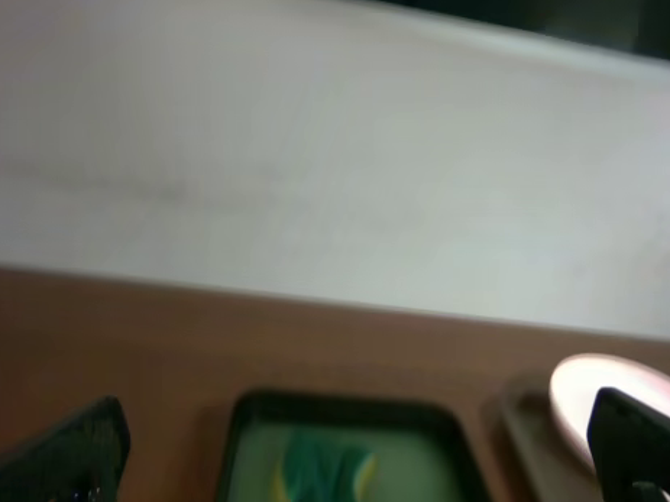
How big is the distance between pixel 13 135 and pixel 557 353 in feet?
2.409

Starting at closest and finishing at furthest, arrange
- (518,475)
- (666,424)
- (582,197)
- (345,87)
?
(666,424)
(518,475)
(345,87)
(582,197)

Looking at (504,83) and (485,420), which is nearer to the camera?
(485,420)

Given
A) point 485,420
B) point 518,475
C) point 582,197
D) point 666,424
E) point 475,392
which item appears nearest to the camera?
point 666,424

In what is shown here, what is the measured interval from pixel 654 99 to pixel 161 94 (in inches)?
24.47

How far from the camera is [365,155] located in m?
0.595

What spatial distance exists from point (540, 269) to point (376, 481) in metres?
0.429

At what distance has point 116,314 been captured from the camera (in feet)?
1.800

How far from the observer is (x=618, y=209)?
0.638m

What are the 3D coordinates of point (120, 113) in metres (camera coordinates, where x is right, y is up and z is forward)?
(-0.250, 0.161, 0.563)

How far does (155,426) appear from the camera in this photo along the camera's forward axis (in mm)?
395

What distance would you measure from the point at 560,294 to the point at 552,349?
0.093 metres

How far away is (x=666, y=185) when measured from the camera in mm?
630

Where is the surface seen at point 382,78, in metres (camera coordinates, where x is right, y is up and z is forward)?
(0.058, 0.208, 0.564)

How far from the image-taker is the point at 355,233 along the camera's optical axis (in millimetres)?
631

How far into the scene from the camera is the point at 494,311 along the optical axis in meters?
0.685

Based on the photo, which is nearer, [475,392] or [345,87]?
[475,392]

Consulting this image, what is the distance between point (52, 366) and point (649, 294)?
30.82 inches

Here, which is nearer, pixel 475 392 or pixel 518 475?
pixel 518 475

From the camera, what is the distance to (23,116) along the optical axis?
559mm

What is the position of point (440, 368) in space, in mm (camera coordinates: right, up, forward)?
(125, -138, 546)

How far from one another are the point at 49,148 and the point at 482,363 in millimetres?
582

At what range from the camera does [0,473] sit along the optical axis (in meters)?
0.067
